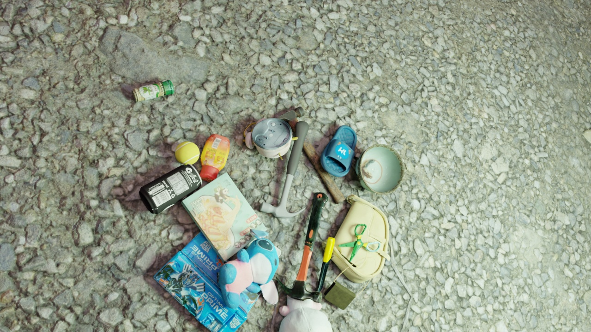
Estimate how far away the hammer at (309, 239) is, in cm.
120.9
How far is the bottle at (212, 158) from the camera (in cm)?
119.2
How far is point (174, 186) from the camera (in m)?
1.066
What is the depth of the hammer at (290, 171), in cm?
126.8
